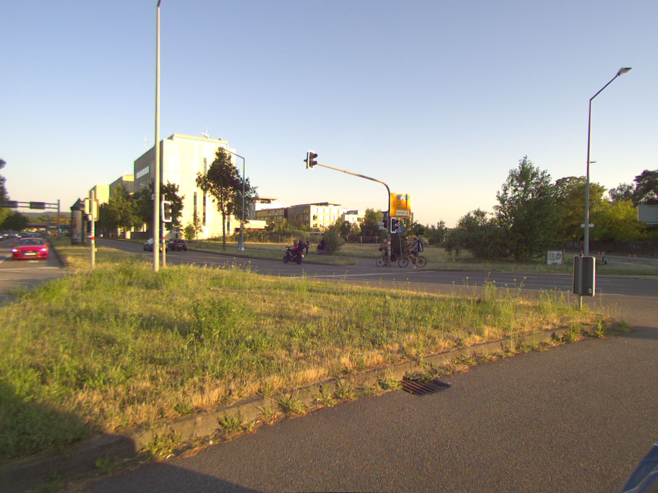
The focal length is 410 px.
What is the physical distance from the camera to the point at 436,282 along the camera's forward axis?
15.1 m

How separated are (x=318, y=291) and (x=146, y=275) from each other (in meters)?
6.22

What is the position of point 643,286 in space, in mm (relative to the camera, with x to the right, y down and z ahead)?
(11706, 1426, 14909)

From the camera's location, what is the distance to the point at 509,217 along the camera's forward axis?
30.8 meters

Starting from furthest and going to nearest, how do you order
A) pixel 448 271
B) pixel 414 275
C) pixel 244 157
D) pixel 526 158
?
pixel 244 157
pixel 526 158
pixel 448 271
pixel 414 275

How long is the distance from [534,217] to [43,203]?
3129 inches

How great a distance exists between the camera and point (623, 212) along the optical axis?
64.1m

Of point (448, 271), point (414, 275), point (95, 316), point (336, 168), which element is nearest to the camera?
point (95, 316)

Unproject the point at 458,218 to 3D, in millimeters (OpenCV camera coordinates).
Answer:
(10162, -2121, 31668)

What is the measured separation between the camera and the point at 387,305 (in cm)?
795

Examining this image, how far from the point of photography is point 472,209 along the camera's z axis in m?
31.6

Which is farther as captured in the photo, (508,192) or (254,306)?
(508,192)

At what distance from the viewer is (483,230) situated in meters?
29.7

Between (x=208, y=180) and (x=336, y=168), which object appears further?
(x=208, y=180)

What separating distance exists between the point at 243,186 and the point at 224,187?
9.43ft

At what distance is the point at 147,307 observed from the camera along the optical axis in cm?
740

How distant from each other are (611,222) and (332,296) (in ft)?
240

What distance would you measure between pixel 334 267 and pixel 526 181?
16.0m

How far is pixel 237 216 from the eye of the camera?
156ft

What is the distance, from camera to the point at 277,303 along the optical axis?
8.25 m

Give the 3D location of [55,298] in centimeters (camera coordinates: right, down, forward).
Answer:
(-538, 98, 820)

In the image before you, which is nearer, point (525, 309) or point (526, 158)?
point (525, 309)

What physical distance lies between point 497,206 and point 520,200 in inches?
65.4
